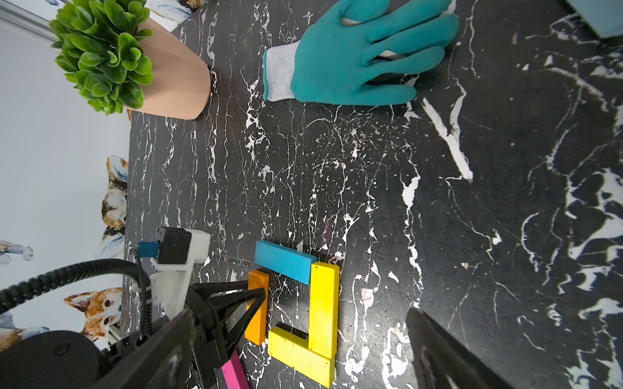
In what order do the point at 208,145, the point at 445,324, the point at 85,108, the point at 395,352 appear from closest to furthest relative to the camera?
the point at 445,324, the point at 395,352, the point at 208,145, the point at 85,108

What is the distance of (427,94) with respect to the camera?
20.5cm

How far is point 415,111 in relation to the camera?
0.211 m

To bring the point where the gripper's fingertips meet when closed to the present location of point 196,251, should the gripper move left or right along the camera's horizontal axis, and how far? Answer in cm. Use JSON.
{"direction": "left", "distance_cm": 10.4}

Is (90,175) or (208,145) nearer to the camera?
(208,145)

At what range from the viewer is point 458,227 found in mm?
189

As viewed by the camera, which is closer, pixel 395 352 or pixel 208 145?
pixel 395 352

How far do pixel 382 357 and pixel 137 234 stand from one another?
0.624 meters

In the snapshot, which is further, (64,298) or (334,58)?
(64,298)

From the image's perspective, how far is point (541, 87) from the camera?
16.3cm

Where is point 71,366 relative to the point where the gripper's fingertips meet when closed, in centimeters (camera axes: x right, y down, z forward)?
(-13.4, 4.1, 3.1)

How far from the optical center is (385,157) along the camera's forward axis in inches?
8.90

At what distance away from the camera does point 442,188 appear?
19.7 cm

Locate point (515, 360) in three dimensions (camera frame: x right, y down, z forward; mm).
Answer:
(162, 116, 166)

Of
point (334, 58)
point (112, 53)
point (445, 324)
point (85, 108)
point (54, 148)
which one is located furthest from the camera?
point (85, 108)

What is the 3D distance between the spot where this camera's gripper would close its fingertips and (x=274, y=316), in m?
0.234

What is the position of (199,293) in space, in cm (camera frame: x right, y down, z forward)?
(-11.9, 10.3, 25.1)

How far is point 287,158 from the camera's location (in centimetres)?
30.0

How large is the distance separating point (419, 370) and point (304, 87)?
26.4 cm

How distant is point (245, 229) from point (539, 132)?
334mm

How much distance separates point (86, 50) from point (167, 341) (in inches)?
13.33

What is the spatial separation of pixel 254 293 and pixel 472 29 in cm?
32.9

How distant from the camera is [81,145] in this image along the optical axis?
574 mm

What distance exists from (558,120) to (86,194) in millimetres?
879

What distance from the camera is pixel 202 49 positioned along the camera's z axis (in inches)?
16.92

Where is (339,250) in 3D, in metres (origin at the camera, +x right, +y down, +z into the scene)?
(0.043, 0.057, 0.251)

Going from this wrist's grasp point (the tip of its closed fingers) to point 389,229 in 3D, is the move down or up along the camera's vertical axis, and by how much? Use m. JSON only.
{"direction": "up", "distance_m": 0.020}
